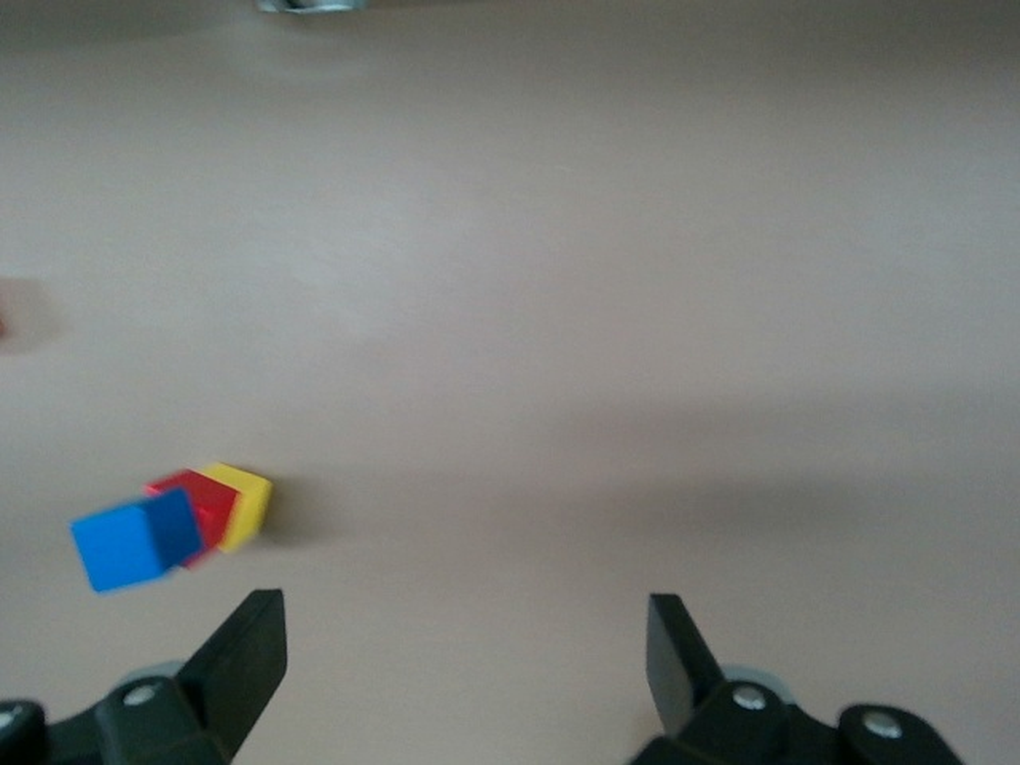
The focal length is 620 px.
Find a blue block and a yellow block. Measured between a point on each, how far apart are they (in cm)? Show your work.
Blue block: at (133, 542), depth ≈ 37.8 cm
Yellow block: at (252, 490), depth ≈ 50.1 cm
Difference in the image plane ≈ 2.5 cm
Depth difference = 50.1 − 37.8 = 12.3 cm
Distance = √(difference in the image plane² + depth difference²) = √(2.5² + 12.3²) = 12.6 cm
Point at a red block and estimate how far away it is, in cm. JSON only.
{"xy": [211, 498], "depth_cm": 46.2}
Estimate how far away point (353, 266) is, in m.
0.505
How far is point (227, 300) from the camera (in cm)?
51.4
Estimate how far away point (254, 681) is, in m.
0.132
